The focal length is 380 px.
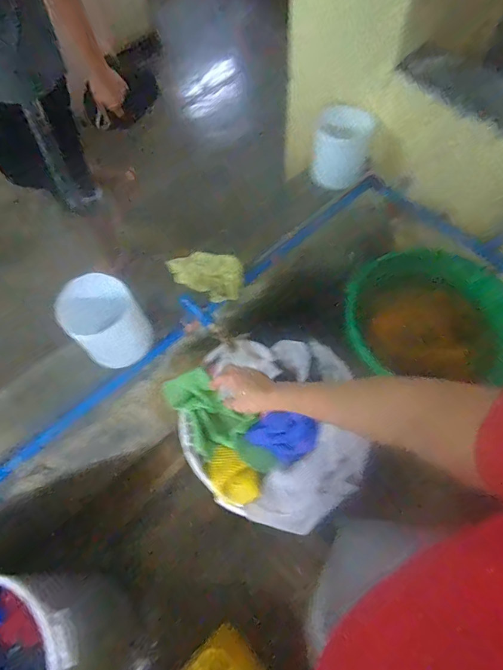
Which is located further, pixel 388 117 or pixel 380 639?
pixel 388 117

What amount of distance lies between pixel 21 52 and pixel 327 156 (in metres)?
0.894

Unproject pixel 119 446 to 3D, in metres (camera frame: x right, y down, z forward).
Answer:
(-0.415, 0.349, 1.190)

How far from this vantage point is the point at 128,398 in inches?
43.51

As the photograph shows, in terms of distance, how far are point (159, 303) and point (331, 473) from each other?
1.342 m

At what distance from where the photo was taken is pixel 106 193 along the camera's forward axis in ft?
5.393

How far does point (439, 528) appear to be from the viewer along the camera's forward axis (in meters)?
0.739

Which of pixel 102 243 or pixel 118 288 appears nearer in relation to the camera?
pixel 118 288

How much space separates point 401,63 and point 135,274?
1.350 metres

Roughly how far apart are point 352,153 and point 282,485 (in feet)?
2.999

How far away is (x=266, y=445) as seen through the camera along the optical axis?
86.3 cm

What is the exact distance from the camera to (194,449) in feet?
2.831

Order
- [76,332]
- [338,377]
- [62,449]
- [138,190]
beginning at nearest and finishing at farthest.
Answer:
[76,332] < [338,377] < [62,449] < [138,190]

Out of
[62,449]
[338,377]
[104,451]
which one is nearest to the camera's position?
[338,377]

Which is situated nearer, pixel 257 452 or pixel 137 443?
pixel 257 452

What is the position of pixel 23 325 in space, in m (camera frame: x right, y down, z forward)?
(-1.486, -0.060, 2.473)

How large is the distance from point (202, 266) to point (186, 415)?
377mm

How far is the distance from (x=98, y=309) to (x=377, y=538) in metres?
0.757

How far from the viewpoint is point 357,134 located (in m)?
1.042

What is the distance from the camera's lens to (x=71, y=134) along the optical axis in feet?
4.098

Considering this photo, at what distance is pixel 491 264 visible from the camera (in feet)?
3.543

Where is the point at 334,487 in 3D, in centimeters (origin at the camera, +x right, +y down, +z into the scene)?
(17.9, 33.0, 82.0)

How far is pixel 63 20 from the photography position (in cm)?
100.9
